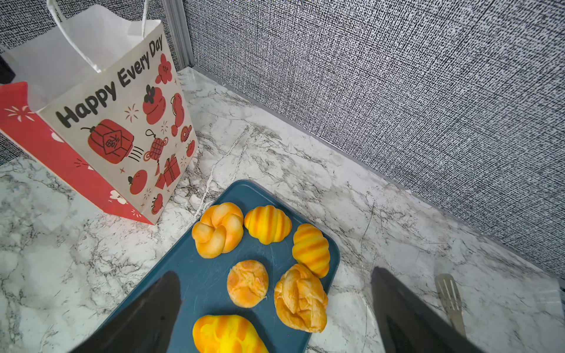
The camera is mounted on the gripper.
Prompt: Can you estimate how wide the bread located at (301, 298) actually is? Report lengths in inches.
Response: 3.4 inches

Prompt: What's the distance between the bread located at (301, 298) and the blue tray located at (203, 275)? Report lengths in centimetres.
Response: 17.2 centimetres

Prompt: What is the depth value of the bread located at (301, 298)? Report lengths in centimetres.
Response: 31.1 centimetres

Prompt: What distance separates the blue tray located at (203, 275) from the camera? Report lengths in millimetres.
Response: 347 millimetres

